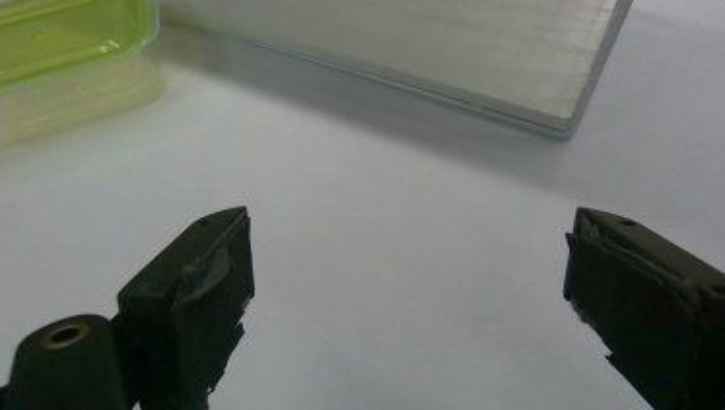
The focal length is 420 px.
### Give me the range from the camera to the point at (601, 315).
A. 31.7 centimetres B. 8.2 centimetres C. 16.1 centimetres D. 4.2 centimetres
B

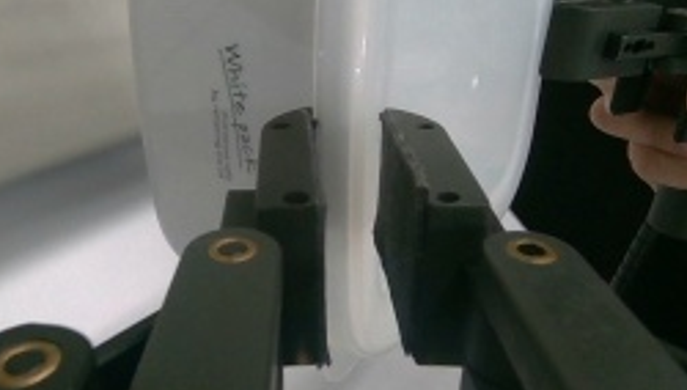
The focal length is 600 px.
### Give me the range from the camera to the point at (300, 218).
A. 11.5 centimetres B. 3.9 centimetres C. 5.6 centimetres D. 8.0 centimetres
D

